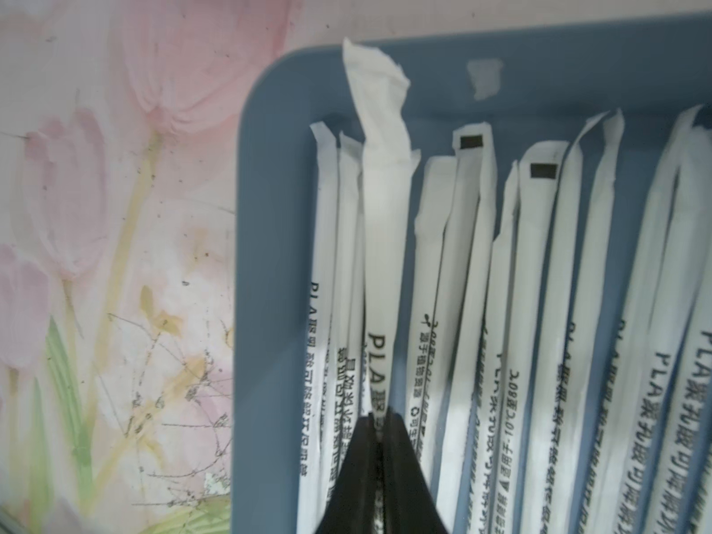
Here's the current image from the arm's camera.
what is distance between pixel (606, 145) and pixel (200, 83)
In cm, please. 18.7
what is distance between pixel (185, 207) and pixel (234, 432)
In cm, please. 11.3
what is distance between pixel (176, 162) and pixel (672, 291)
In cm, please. 22.8
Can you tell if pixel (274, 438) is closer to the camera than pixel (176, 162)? Yes.
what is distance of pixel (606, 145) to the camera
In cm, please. 9.7
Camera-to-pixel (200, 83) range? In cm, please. 16.2
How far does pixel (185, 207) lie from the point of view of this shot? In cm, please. 17.2
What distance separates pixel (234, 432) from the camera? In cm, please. 12.9
